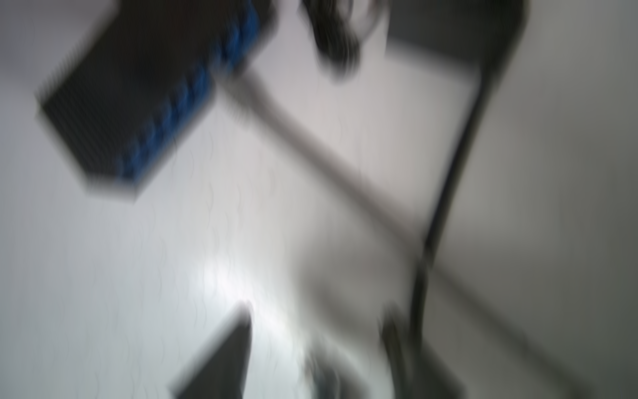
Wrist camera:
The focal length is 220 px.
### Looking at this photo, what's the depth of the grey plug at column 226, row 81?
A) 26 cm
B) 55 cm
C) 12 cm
C

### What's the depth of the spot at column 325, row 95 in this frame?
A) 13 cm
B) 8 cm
A

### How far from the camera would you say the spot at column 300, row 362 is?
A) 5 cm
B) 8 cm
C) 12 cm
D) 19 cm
C

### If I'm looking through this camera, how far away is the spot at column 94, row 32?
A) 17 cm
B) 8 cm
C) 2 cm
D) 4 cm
A

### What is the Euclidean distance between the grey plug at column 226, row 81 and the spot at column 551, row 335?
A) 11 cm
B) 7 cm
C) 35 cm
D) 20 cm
D

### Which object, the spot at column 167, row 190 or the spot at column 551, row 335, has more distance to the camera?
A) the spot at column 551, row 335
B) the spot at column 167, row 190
B

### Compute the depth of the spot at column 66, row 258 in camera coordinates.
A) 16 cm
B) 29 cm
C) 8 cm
A

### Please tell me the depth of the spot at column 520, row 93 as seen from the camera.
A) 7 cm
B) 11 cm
B

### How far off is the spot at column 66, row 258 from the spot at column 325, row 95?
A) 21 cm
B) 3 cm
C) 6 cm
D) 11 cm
A

